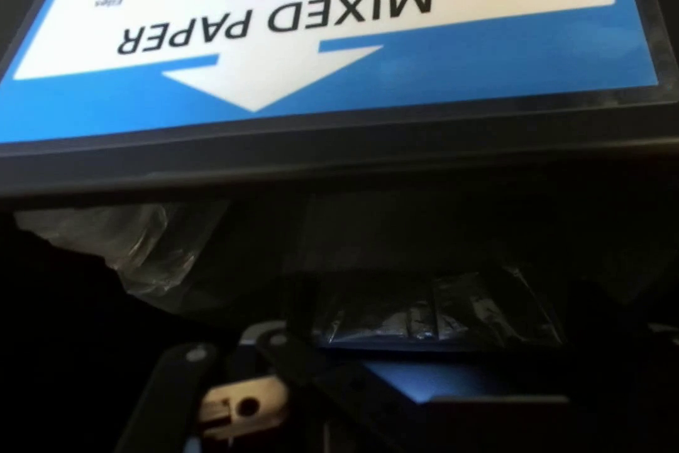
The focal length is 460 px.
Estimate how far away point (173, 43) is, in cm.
20.4
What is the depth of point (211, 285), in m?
0.408
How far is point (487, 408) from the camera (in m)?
0.093
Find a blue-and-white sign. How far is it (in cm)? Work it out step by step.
Pixel: (127, 65)
Endpoints: (5, 73), (640, 21)
Span in the image = sqrt((640 - 5)^2 + (73 - 21)^2) = 637 px
Physical span: about 27.1 cm
Depth = focal length * physical span / span in the image = 460 * 27.1 / 637 = 19.6 cm
